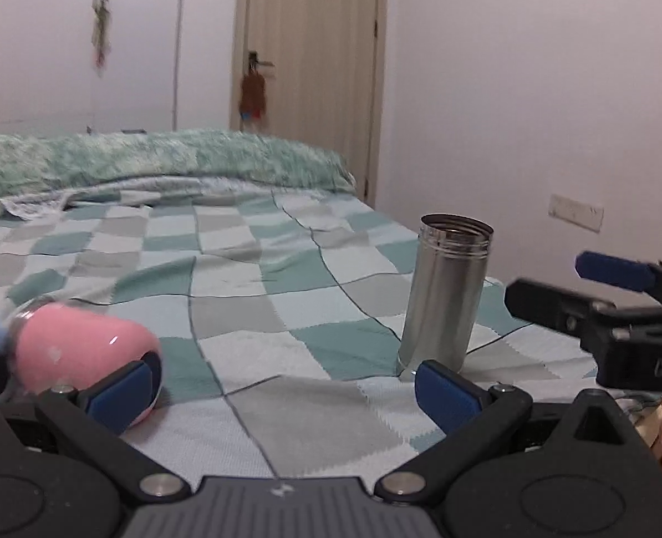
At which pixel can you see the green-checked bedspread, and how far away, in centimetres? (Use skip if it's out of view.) (231, 292), 52.0 cm
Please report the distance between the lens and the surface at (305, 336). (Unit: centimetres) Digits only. 42.0
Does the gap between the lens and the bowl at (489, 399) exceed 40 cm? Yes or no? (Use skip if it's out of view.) skip
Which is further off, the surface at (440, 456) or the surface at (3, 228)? surface at (3, 228)
